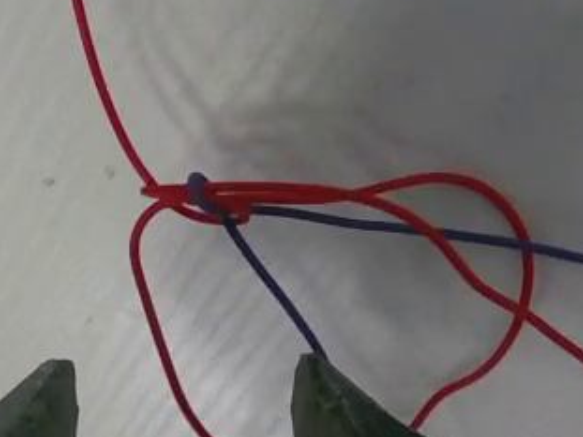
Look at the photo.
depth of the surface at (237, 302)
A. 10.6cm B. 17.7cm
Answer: B
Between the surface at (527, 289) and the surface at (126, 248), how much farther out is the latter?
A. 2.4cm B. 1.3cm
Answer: A
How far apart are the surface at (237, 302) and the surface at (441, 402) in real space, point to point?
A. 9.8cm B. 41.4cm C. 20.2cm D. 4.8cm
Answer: D
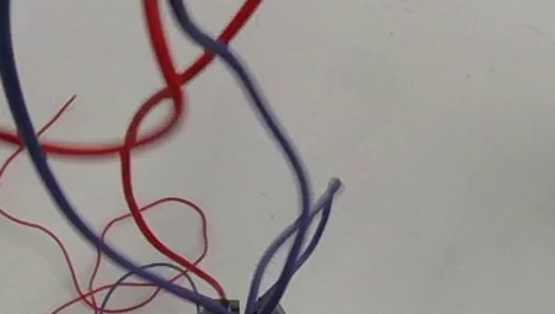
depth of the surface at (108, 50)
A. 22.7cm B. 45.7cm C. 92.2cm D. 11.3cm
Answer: B
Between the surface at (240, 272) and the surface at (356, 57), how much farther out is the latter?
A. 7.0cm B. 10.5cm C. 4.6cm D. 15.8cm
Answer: B
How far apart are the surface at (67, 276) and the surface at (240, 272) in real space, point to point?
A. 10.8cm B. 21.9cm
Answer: A
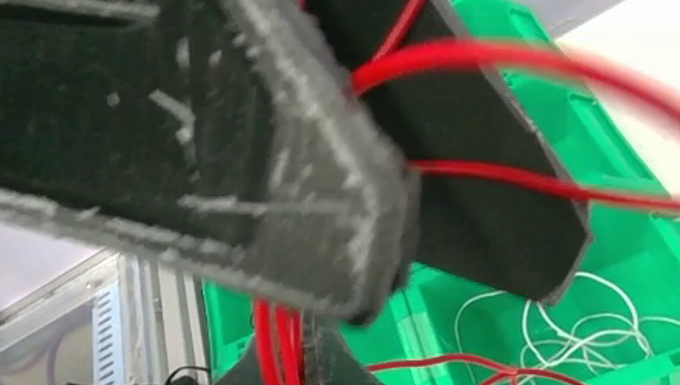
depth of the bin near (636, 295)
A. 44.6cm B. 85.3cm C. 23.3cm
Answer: A
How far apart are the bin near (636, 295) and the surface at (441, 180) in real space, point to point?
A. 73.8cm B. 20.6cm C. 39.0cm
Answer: C
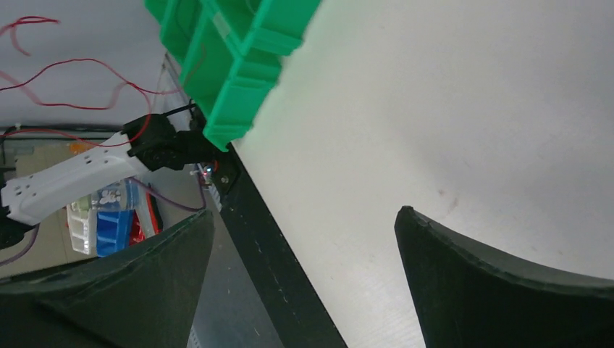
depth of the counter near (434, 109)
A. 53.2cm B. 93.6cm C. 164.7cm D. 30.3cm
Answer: D
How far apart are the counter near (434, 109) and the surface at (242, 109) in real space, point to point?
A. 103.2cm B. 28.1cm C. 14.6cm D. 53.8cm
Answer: B
